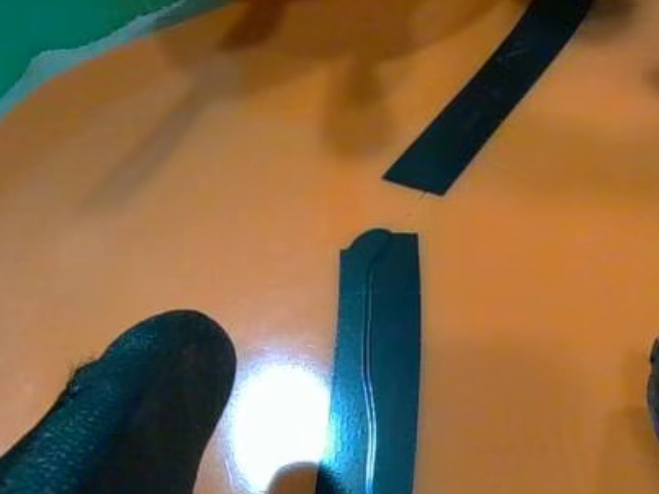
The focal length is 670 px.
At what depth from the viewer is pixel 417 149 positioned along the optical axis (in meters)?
0.168

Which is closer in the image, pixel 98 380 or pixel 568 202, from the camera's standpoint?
pixel 98 380

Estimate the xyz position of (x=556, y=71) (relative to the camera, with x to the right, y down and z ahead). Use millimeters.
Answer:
(57, -44, 167)

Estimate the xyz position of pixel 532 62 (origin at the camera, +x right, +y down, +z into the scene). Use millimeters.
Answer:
(53, -48, 174)

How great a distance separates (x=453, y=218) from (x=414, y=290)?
2.2cm

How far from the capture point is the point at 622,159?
0.142 metres

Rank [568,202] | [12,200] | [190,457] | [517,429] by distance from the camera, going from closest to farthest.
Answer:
[190,457], [517,429], [568,202], [12,200]

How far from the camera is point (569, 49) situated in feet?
0.557

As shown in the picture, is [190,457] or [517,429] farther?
[517,429]

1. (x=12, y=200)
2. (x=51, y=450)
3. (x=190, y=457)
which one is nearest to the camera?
(x=51, y=450)

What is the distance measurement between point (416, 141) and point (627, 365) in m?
0.082

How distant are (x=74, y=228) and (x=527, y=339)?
0.118 m

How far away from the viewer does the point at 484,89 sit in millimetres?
174

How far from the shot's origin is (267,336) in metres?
0.141

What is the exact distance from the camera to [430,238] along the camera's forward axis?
14.6 cm

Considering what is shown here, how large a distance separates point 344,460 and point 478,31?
0.427ft

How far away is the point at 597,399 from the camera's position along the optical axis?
0.350 feet

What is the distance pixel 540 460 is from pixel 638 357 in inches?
0.99

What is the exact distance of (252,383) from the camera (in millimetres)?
134

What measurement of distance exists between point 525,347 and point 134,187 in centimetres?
11.5

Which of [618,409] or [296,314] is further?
[296,314]

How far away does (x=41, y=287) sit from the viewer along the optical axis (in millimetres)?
164

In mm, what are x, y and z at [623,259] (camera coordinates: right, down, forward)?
(57, 2, 124)
